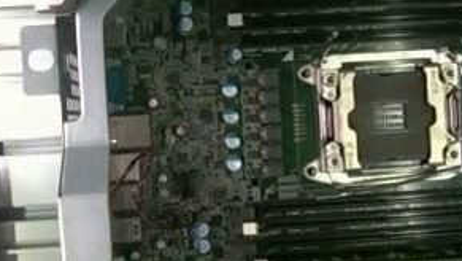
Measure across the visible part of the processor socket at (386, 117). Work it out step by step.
Physical span: about 8.3 cm
Opposite edges: (318, 121), (461, 114)
Span in the image = sqrt((461 - 318)^2 + (121 - 114)^2) = 143 px
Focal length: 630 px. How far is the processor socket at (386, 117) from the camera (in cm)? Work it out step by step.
Depth = focal length * physical span / span in the image = 630 * 8.3 / 143 = 36.6 cm
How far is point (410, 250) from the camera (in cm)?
36.0
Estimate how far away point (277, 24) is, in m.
0.353
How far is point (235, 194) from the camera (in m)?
0.359
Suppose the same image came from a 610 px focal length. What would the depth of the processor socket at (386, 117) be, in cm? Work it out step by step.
Depth = focal length * physical span / span in the image = 610 * 8.3 / 143 = 35.4 cm
